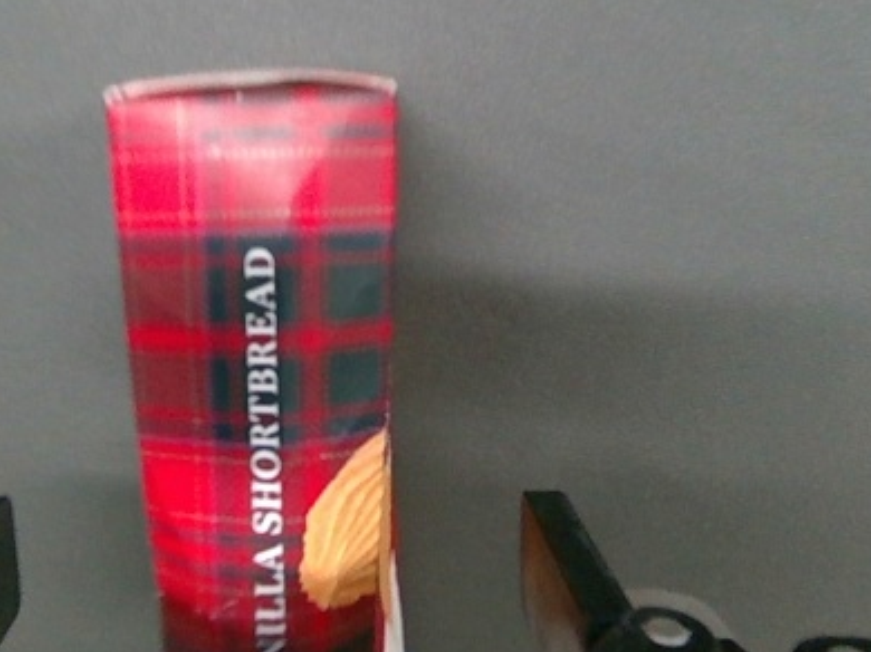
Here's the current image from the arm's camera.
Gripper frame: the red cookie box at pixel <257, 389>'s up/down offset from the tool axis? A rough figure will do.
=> Up by 3 cm
